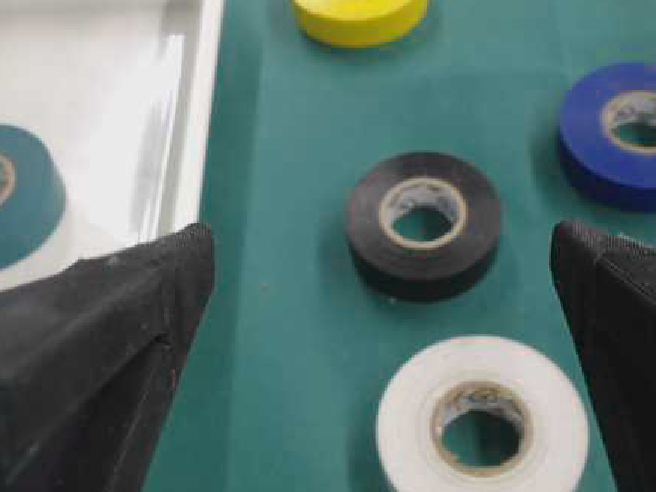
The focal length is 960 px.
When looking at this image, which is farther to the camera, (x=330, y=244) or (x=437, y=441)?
(x=330, y=244)

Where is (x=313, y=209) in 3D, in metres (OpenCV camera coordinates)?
(-0.006, -0.016, 0.431)

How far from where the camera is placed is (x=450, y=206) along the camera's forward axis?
41.4 centimetres

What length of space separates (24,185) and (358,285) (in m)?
0.153

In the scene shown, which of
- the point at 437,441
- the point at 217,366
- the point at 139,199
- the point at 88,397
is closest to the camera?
the point at 88,397

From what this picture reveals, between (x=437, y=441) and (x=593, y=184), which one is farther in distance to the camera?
(x=593, y=184)

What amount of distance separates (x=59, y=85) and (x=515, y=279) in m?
0.251

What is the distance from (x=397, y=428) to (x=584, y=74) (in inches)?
8.39

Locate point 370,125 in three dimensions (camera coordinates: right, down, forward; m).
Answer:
(0.021, -0.058, 0.457)

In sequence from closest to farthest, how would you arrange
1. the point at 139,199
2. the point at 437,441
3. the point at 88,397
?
1. the point at 88,397
2. the point at 437,441
3. the point at 139,199

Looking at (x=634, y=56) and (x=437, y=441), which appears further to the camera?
(x=634, y=56)

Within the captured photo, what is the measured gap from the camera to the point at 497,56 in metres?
0.475

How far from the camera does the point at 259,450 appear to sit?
14.52 inches

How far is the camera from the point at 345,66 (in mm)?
481

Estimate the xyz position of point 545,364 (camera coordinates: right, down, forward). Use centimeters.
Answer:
(8.1, 4.5, 35.8)

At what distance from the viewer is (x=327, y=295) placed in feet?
1.330

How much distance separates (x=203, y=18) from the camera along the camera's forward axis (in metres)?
0.450

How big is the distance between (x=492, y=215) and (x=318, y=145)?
98 millimetres

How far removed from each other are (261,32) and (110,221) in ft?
0.444

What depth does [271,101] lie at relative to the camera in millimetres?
472

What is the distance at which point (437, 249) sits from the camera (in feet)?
1.287

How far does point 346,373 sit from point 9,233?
157mm

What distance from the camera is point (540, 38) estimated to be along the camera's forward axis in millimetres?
479
